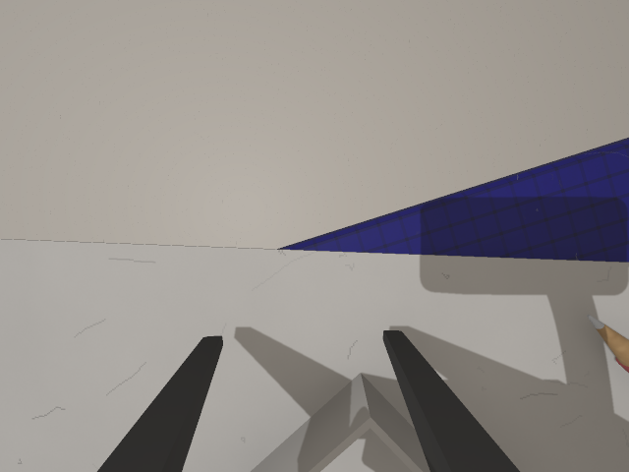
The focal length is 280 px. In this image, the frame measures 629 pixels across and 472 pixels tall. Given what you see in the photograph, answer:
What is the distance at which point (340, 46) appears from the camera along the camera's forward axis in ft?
3.302

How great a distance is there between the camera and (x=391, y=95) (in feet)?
3.304

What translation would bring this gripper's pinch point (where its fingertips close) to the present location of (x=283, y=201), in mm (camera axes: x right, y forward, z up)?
(-110, 928, 170)

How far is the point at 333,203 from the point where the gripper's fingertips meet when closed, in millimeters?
938

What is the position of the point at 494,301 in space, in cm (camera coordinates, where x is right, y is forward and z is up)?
(7.6, 12.0, -2.8)

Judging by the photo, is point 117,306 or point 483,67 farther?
point 483,67

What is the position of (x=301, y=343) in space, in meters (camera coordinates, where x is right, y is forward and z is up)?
(-0.006, 0.124, -0.047)

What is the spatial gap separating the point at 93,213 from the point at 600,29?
1.926 meters

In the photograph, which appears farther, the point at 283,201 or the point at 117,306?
the point at 283,201

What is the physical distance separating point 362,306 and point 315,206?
0.927 metres

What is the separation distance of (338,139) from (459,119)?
431 millimetres

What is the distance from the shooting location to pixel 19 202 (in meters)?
1.087

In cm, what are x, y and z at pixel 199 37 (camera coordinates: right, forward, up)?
(-41.9, 102.7, 71.9)

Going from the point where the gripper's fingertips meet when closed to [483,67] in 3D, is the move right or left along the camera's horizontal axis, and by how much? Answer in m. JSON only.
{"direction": "right", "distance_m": 0.594}

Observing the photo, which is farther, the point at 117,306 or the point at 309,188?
the point at 309,188

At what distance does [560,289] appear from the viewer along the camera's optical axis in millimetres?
118

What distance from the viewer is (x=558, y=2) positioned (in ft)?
3.175

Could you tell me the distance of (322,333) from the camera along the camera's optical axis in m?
0.123

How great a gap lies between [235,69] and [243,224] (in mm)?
564

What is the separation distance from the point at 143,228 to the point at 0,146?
2.089 ft

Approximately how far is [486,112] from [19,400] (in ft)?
4.096

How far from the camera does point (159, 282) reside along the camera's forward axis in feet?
0.412

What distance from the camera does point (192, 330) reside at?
0.126m

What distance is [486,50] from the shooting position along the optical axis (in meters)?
0.986
